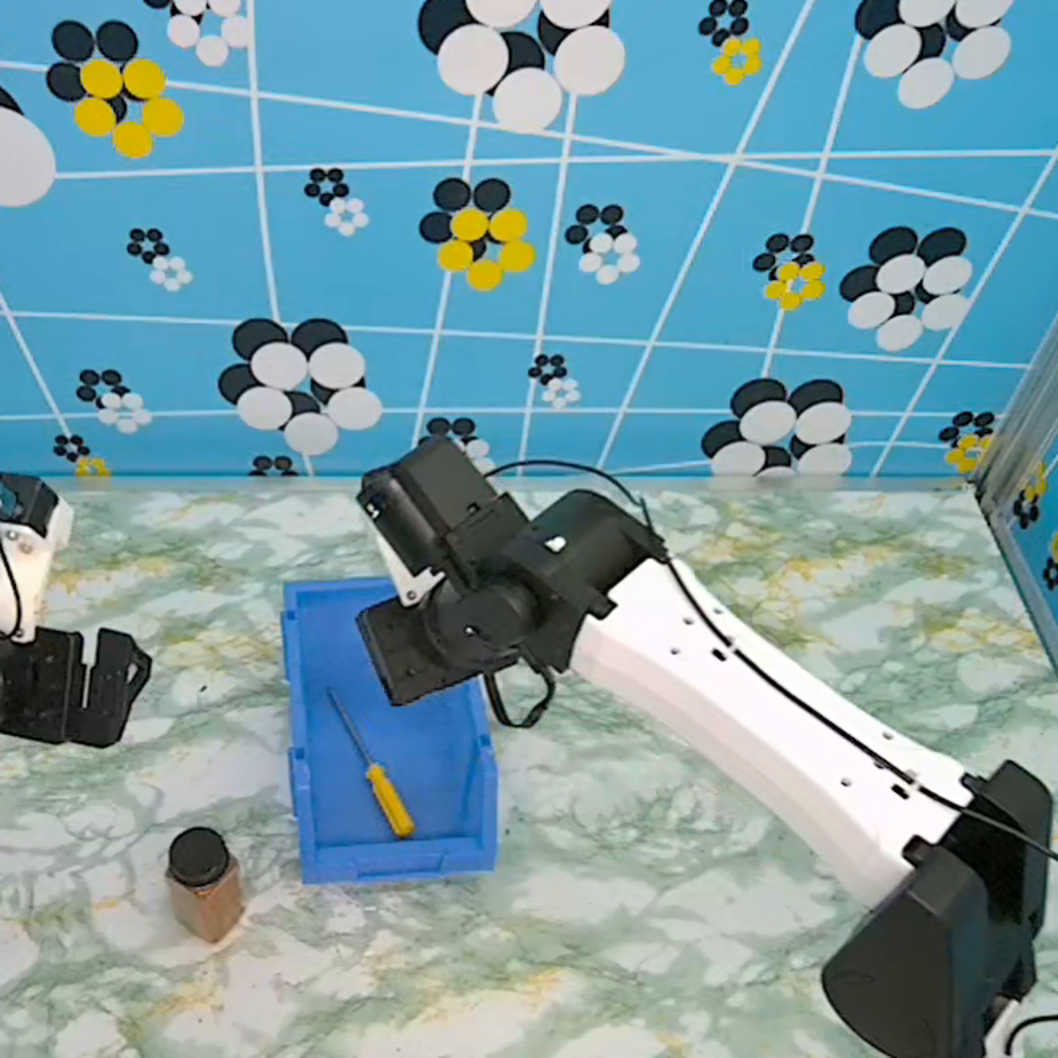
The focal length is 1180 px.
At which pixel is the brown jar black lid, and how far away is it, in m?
(205, 877), 0.850 m
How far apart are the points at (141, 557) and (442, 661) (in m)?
0.519
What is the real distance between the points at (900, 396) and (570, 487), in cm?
33.7
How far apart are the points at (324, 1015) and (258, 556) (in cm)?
45.8
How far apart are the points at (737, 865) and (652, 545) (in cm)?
47.9
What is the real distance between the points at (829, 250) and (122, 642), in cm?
75.2
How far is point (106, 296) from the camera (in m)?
1.105
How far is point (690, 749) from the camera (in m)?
1.027
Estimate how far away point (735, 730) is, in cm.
54.0
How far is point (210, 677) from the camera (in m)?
1.073
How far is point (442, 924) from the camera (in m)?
0.926
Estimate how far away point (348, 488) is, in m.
1.231
